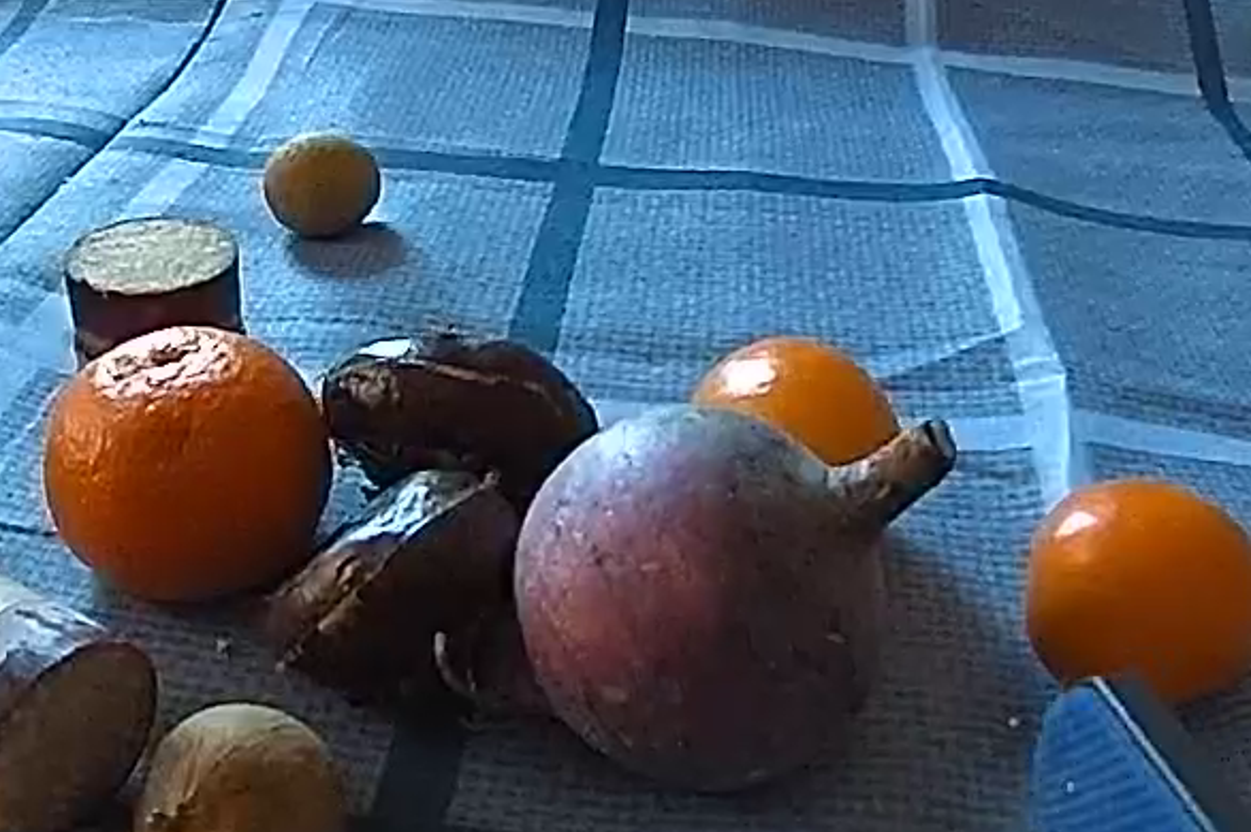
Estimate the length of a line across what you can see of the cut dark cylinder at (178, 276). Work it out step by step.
True size ≈ 3.3 cm
Endpoints: (69, 300), (238, 264)
Size in the image = √((238 − 69)² + (300 − 264)²) = 173 px
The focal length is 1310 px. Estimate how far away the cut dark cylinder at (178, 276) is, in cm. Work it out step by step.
Distance from the camera = focal length × true size ÷ size in the image = 1310 × 3.3 ÷ 173 = 25.0 cm
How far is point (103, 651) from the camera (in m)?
0.161
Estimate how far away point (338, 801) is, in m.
0.155
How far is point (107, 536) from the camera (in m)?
0.194
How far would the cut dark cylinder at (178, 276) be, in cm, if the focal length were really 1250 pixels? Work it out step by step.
Distance from the camera = focal length × true size ÷ size in the image = 1250 × 3.3 ÷ 173 = 23.8 cm
